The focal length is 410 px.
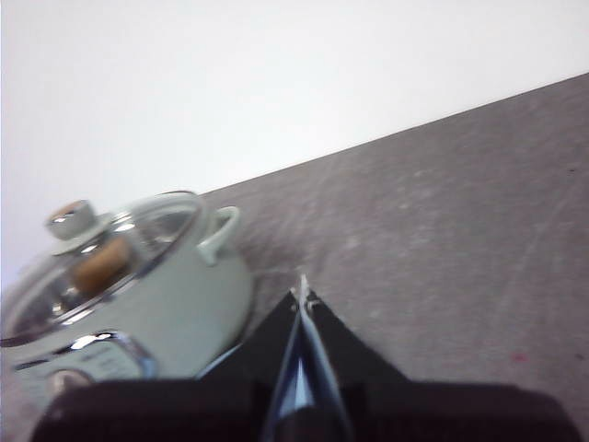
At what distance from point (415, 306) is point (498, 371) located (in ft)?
0.317

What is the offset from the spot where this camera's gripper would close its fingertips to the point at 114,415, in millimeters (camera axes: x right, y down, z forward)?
(-23, -2, -82)

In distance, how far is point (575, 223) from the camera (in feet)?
1.255

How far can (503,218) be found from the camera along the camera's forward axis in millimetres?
432

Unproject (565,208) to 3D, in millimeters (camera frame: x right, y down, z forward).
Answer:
(256, -11, 405)

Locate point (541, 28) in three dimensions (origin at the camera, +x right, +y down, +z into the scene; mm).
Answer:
(360, -289, 625)

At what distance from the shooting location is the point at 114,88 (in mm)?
856

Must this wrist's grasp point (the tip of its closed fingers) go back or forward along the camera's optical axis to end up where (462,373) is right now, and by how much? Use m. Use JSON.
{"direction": "forward", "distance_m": 0.172}

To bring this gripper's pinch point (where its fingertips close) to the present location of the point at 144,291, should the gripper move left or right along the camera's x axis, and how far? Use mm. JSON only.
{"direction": "left", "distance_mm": 132}

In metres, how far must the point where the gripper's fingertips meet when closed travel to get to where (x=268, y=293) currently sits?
0.375

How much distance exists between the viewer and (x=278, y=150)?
850 millimetres

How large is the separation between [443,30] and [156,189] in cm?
68.4

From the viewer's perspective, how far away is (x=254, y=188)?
83.6 cm

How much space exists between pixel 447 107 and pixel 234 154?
1.408 feet

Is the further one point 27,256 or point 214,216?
point 27,256

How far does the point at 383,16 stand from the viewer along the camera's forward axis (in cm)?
67.3

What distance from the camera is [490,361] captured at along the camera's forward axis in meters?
0.304

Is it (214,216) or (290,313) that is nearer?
(290,313)

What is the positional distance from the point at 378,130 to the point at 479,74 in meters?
0.189

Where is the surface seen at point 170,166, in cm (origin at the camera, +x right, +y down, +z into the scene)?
(-29.4, -12.0, 93.2)

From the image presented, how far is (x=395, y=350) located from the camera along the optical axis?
1.144 ft

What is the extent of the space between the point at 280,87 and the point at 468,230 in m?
0.480

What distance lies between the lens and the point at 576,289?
12.75 inches

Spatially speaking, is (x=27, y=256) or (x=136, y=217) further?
(x=27, y=256)

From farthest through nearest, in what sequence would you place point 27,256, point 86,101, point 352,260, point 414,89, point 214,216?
1. point 27,256
2. point 86,101
3. point 414,89
4. point 352,260
5. point 214,216

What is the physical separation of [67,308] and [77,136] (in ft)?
1.931

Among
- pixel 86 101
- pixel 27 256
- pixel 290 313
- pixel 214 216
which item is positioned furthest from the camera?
pixel 27 256
